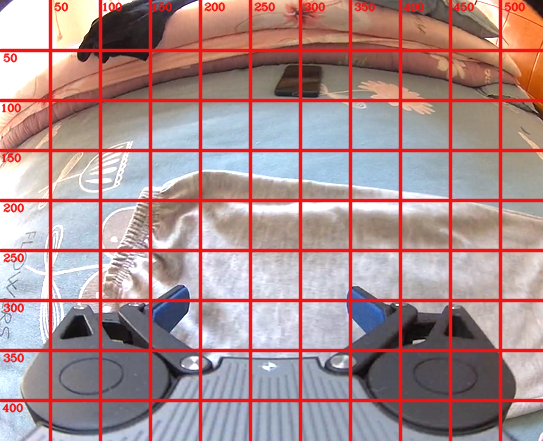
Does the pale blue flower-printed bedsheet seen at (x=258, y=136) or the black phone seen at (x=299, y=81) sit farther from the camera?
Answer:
the black phone
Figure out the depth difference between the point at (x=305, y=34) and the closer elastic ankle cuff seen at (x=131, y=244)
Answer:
0.273 m
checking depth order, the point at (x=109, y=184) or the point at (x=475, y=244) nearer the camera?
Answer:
the point at (x=475, y=244)
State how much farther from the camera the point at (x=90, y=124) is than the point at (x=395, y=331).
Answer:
0.320 m
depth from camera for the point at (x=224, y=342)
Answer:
0.152 m
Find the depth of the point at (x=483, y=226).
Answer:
0.190 m
